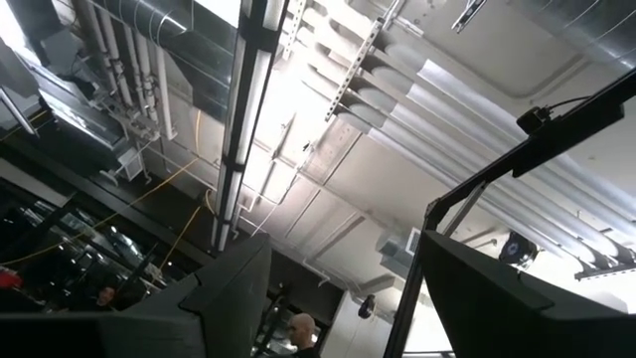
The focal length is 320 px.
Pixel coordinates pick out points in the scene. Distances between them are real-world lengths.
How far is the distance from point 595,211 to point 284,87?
2.047 meters

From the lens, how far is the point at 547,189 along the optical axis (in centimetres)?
188.9

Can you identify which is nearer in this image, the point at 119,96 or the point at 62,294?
the point at 119,96

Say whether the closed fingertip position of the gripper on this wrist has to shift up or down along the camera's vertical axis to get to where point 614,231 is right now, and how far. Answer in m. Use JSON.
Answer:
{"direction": "down", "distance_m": 0.264}

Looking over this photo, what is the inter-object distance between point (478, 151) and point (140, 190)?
4.546 m

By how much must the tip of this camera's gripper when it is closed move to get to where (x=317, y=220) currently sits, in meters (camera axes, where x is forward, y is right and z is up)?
(3.482, -0.038, -0.403)

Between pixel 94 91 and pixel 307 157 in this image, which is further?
pixel 94 91

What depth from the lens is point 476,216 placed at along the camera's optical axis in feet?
8.549

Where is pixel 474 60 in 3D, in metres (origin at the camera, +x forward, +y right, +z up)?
(1.639, 0.792, 0.626)

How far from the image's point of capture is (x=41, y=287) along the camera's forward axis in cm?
373.6

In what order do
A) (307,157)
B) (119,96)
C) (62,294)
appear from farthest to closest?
(62,294) > (119,96) > (307,157)

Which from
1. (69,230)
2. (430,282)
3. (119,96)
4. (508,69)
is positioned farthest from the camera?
(69,230)

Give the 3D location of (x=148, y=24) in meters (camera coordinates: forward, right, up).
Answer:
(2.217, -1.192, 1.097)

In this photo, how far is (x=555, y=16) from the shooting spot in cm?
119.4

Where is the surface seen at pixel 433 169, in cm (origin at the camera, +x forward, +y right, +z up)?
(204.7, 72.4, 8.1)

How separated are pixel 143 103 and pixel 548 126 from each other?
3.550 metres

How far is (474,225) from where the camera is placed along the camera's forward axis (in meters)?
2.692

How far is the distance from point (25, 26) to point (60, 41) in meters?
0.306

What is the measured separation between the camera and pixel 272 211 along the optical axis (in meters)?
3.862

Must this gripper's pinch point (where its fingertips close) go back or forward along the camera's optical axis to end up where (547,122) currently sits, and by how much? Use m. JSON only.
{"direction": "forward", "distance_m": 0.555}

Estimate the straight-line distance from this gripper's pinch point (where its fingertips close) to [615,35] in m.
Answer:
1.585

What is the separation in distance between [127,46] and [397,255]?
315.0cm

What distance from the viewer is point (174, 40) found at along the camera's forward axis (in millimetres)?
2247

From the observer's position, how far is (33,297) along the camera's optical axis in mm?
3486

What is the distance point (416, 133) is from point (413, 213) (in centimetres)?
105.8

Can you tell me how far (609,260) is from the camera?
6.349 feet

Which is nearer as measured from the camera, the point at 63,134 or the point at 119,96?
the point at 119,96
